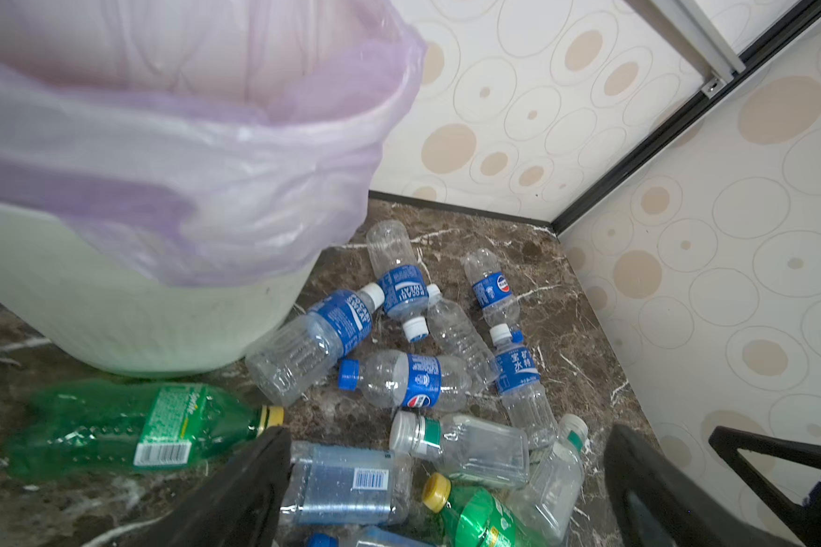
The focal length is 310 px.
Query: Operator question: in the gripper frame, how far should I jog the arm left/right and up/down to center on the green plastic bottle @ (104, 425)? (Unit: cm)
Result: left: 23.9, down: 10.5
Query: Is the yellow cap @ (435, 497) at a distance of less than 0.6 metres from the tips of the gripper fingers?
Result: Yes
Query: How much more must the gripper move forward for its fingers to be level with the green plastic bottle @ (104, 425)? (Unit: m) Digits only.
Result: 0.092
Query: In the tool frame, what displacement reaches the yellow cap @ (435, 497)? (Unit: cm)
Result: left: 0.8, down: 25.3, forward: 12.7
